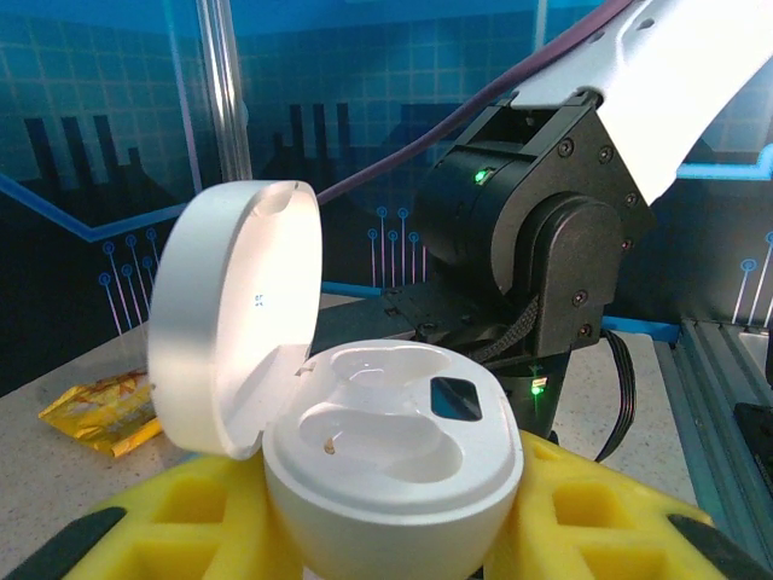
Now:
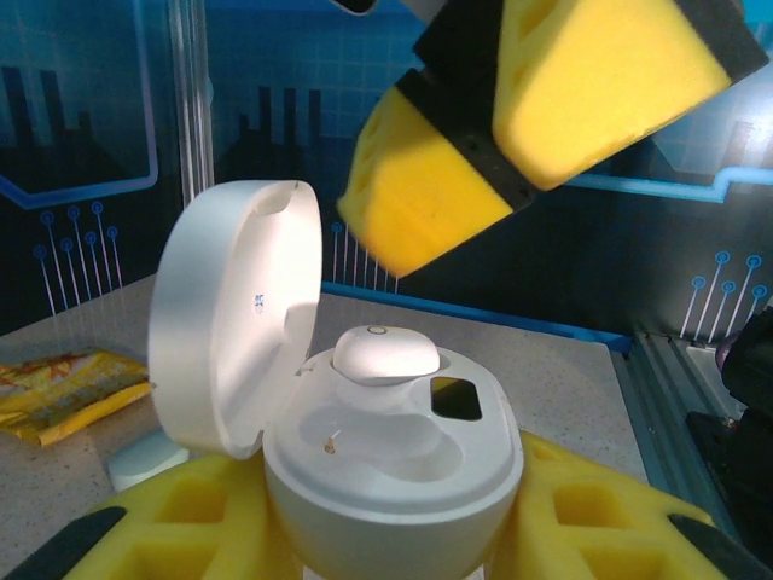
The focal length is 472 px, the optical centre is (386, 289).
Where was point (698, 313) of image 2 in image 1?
[751, 297]
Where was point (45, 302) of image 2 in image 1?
[112, 324]
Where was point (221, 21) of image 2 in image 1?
[250, 47]
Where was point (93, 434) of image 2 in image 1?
[158, 444]
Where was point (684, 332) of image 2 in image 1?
[736, 318]
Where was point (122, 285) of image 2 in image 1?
hidden
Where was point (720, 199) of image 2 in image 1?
[766, 177]
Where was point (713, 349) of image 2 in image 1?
[767, 334]
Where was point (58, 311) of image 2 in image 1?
[124, 331]
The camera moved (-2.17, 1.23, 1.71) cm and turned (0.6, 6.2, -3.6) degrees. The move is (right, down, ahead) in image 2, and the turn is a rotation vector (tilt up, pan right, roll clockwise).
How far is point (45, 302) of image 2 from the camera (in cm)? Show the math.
Same point in image 1: (112, 324)
Lens distortion: small
Without the rotation = (112, 324) rotated by (-0.6, -6.2, 3.6) degrees = (37, 311)
Disparity in y = 311 - 302 = 9 px, too small to triangulate
Depth by eye ≈ 59.7 cm
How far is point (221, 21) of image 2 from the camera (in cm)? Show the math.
Same point in image 1: (250, 47)
Lens distortion: small
Without the rotation = (250, 47) rotated by (-0.6, -6.2, 3.6) degrees = (210, 35)
Disparity in y = 35 - 21 = 14 px
Pixels from centre = 35 - 289 = -254 px
Depth = (focal length · move down - pixels from centre · move ahead) / disparity = (472 · 1.23 - (-254) · 1.71) / 14 = (580.56 - (-434.34)) / 14 = 1014.9 / 14 = 72.5 cm
